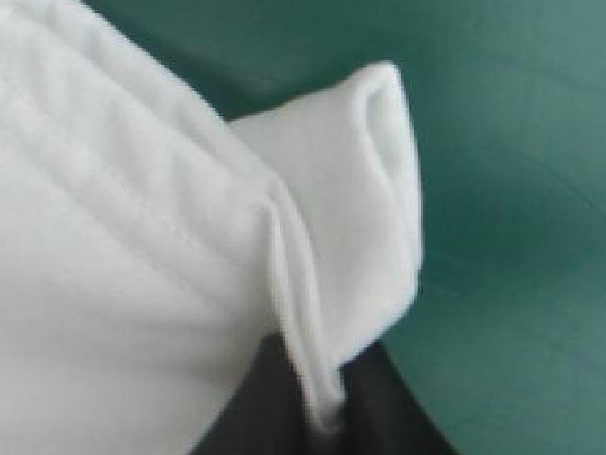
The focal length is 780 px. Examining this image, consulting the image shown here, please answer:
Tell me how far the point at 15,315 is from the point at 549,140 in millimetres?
97

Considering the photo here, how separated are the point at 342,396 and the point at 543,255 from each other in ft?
0.163

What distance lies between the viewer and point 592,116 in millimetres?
126

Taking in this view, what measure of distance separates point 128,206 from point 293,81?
0.035m

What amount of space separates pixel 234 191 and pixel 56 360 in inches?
1.81

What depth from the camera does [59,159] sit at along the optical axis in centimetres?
13.4

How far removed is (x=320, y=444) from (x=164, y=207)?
47 mm

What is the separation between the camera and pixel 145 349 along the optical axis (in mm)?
137

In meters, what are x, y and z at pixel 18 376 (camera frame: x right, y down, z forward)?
(-0.051, 0.026, 0.143)

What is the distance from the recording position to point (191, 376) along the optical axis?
13.8cm

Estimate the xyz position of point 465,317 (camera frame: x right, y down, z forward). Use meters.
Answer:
(0.028, 0.016, 0.138)

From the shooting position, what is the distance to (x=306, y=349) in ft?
0.369

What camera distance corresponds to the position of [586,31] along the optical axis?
12.3cm

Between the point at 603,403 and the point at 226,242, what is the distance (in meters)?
0.071

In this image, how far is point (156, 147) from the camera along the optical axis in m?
0.129

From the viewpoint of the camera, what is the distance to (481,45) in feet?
0.412

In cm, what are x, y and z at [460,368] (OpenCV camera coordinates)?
(2.8, 2.5, 14.0)

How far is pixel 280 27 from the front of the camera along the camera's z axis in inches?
5.09
